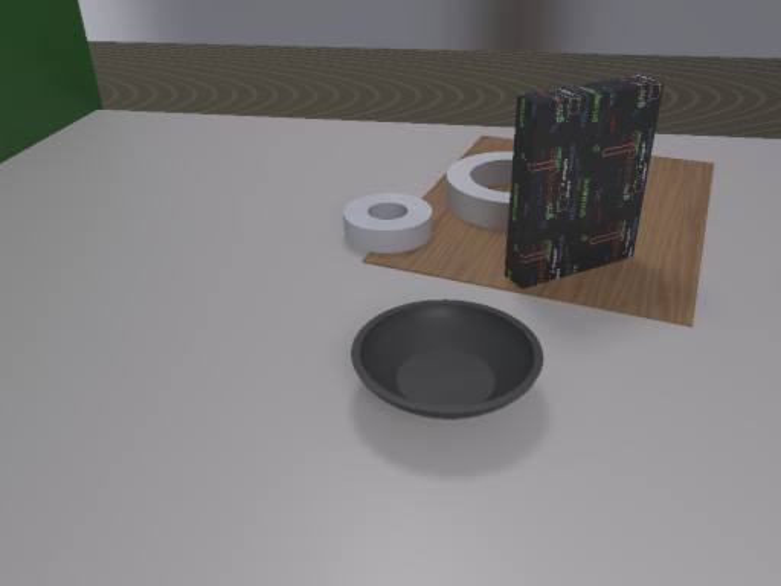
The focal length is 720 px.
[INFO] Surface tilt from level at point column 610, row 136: 90°
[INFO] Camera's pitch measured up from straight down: 59°
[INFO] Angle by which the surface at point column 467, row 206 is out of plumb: 0°
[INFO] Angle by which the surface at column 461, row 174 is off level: 1°
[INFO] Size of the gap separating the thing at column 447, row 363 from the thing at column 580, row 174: 66 millimetres
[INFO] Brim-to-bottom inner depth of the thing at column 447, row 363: 20 millimetres
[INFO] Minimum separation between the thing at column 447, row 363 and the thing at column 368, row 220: 111 millimetres
